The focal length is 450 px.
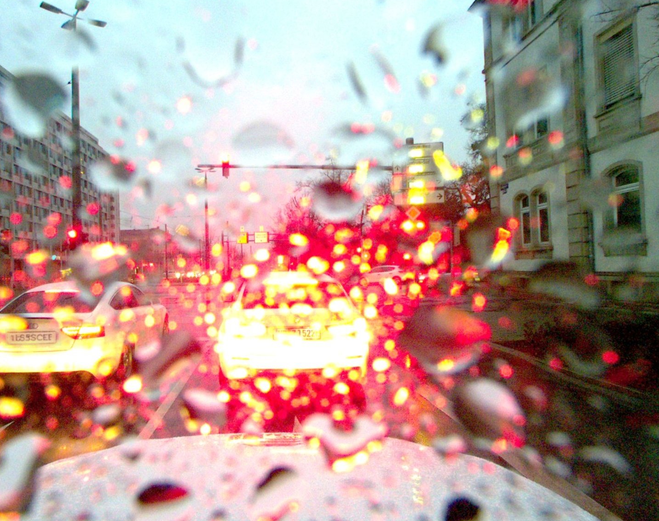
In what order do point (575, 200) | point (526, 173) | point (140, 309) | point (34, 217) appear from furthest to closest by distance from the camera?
point (34, 217) → point (526, 173) → point (575, 200) → point (140, 309)

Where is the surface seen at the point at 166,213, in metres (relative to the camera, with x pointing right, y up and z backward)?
(-17.89, 5.01, -46.10)

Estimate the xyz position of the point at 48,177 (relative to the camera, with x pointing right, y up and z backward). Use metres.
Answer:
(-50.28, 14.52, -72.21)

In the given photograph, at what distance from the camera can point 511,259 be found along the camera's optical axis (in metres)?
18.6

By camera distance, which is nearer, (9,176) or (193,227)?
(193,227)

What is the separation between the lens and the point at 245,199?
2667 inches

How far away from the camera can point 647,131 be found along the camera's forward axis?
12.6 m

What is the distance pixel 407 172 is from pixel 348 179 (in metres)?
2.10

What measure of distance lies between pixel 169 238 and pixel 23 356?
44447 millimetres

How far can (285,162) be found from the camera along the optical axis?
499cm

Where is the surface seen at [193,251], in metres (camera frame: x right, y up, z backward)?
(-13.95, 0.87, -43.24)

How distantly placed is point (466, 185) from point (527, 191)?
2331 mm

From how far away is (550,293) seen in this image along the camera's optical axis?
1638 cm

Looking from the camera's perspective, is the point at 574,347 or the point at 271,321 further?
the point at 574,347

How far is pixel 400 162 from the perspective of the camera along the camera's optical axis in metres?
17.0

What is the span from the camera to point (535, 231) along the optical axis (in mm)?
17133

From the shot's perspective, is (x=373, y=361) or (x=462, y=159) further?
(x=462, y=159)

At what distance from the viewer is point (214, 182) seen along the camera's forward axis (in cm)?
6635

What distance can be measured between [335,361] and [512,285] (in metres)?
15.2

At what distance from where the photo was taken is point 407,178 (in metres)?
17.0

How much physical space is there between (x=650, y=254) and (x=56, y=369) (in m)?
13.7

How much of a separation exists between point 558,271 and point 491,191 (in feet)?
10.9

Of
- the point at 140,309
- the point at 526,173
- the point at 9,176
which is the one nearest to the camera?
the point at 140,309
